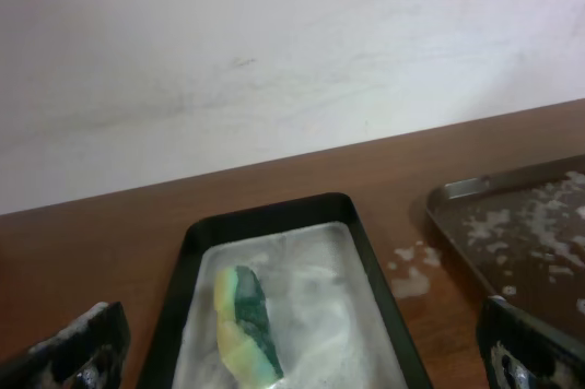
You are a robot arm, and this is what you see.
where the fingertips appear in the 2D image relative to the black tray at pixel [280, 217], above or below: below
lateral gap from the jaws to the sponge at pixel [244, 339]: 4.1 cm left
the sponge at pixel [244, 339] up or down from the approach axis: down
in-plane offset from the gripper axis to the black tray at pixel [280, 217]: 2.9 cm left, then 13.9 cm down
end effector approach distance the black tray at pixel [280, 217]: 29.3 cm
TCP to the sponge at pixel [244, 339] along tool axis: 10.2 cm
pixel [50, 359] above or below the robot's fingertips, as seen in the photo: below
